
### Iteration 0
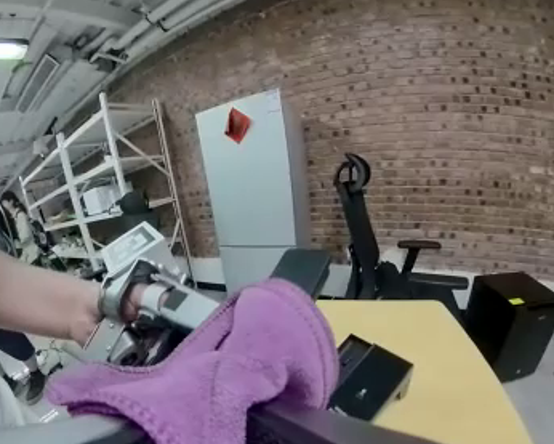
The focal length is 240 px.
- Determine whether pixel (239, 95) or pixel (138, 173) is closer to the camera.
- Pixel (239, 95)
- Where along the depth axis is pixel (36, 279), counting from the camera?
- Approximately 0.5 feet
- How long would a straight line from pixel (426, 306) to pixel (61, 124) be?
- Approximately 13.6 feet
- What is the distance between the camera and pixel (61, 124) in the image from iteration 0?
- Approximately 8.3 feet
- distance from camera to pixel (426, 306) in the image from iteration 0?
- Approximately 2.0 feet

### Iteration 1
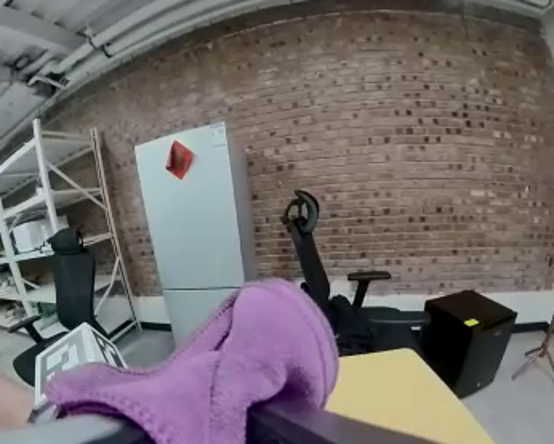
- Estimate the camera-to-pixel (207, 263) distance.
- Approximately 3.8 feet
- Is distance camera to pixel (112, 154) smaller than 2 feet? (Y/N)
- N
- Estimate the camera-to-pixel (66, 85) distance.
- Approximately 5.1 feet

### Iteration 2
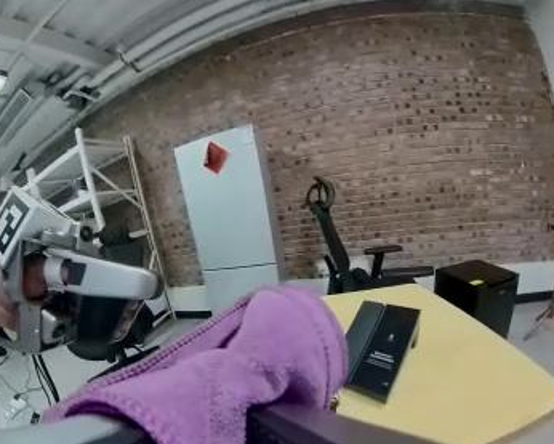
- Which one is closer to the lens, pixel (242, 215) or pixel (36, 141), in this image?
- Pixel (242, 215)
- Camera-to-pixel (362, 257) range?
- Approximately 6.2 feet
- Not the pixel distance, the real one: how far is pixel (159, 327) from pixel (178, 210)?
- Approximately 3.8 feet
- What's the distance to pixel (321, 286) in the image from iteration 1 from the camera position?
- Approximately 3.5 feet
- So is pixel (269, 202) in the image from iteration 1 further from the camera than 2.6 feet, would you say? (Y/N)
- Y
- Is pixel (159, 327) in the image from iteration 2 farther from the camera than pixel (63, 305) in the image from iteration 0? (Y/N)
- Y
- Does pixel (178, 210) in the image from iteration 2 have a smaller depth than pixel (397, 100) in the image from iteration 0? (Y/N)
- N
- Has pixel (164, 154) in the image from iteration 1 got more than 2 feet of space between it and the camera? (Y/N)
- Y
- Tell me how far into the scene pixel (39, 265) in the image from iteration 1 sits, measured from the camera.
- Approximately 5.9 feet
